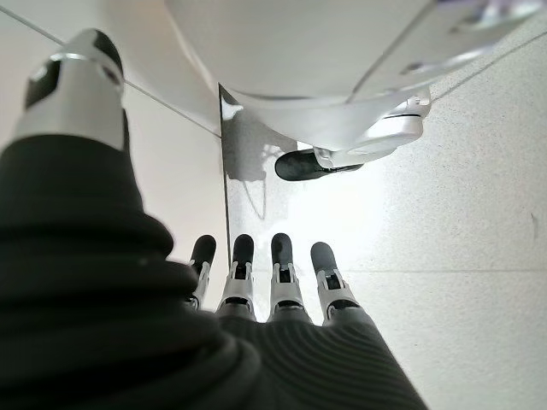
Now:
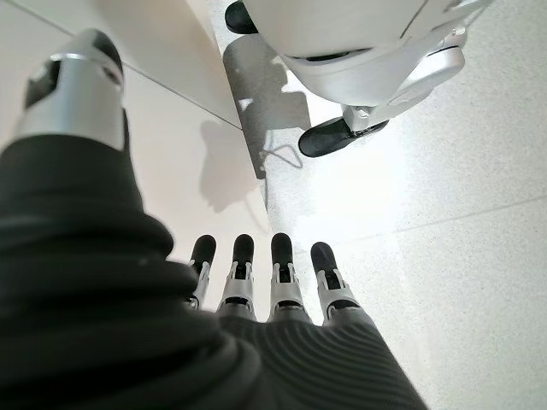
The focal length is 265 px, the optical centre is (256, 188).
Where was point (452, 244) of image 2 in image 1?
[397, 296]
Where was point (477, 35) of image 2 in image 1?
[463, 103]
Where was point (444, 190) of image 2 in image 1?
[401, 242]
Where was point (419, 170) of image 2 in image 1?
[382, 217]
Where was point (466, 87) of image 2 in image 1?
[441, 150]
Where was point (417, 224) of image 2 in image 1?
[369, 268]
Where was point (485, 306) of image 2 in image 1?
[415, 362]
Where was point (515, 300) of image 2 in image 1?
[444, 363]
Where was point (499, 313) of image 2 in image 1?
[427, 372]
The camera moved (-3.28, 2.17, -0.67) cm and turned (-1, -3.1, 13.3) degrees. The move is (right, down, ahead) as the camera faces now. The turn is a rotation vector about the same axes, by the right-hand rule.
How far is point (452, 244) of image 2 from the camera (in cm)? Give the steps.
Same point in image 1: (397, 296)
Lens distortion: too large to triangulate
Estimated depth ~ 53.5 cm
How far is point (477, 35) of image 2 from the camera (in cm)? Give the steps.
Same point in image 1: (463, 103)
Lens distortion: too large to triangulate
Estimated depth ~ 48.8 cm
